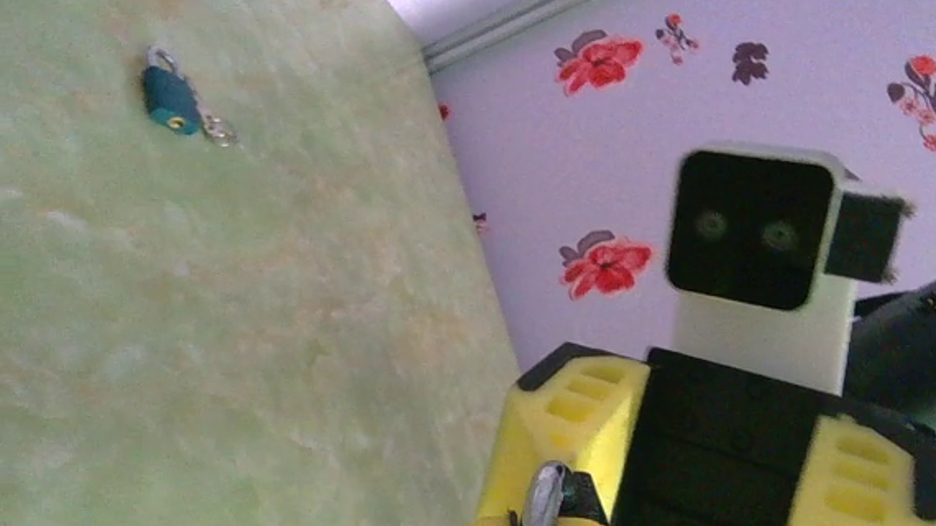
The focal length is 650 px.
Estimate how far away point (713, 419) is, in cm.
17.5
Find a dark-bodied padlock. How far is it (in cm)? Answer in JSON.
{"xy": [169, 92], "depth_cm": 30.4}
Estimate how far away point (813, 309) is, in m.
0.18
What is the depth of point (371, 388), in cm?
41.0
